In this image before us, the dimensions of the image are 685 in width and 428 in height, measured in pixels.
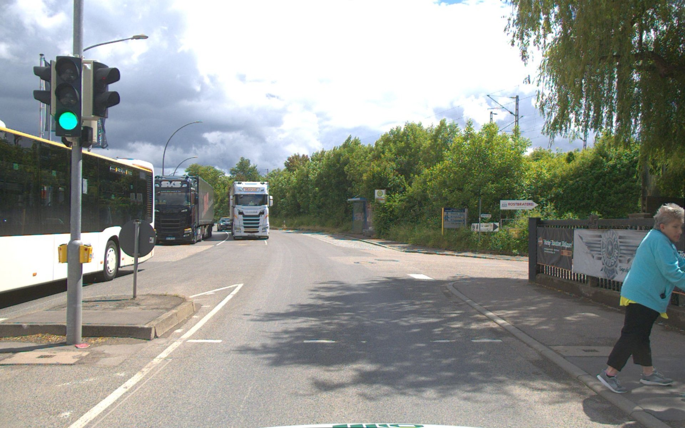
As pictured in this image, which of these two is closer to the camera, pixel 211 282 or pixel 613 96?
pixel 211 282

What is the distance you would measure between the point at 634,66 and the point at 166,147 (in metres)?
46.6

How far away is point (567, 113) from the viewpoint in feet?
57.4

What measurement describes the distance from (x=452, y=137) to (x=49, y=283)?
97.7 feet

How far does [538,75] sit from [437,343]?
483 inches

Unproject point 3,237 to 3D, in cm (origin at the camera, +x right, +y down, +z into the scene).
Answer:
(-541, 40, 905)

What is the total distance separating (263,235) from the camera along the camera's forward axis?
40591 mm

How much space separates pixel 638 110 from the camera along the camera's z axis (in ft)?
48.4

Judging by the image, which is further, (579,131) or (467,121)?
(467,121)

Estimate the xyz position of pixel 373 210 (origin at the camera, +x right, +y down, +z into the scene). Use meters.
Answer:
(1.88, 0.00, 43.41)

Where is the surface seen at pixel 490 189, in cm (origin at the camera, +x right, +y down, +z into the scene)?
(756, -105, 3071)

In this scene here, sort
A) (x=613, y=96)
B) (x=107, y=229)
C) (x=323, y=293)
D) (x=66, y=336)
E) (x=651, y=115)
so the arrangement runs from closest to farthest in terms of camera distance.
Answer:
(x=66, y=336) → (x=323, y=293) → (x=107, y=229) → (x=613, y=96) → (x=651, y=115)

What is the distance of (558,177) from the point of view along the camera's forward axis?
111 feet

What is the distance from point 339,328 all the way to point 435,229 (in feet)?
90.6

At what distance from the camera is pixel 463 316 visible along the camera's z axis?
29.0 ft

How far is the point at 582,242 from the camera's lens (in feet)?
35.9

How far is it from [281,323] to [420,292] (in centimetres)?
417

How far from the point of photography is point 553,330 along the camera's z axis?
755cm

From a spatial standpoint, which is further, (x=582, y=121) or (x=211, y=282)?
(x=582, y=121)

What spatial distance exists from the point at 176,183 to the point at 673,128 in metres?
26.2

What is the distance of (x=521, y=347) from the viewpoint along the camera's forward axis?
6731 millimetres

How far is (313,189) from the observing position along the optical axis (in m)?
70.9

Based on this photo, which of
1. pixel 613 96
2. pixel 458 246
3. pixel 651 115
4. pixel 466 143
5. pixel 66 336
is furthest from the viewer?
pixel 466 143
